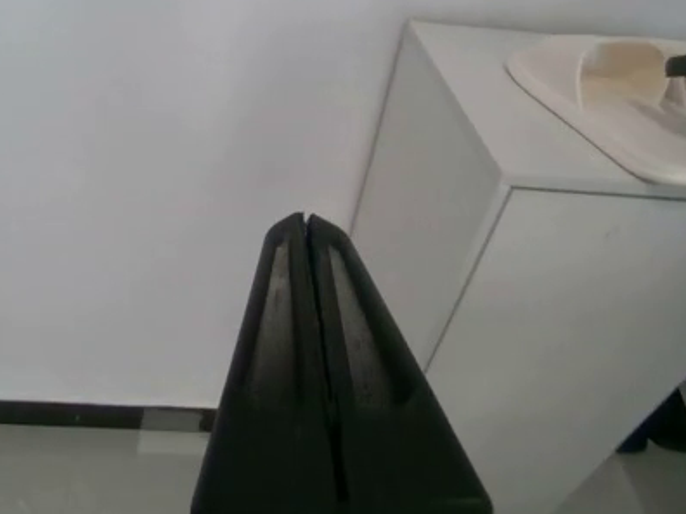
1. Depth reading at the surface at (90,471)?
92.6cm.
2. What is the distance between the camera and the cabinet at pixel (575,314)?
47.2cm.
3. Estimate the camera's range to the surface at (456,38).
55.8cm.
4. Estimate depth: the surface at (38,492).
88.4cm.
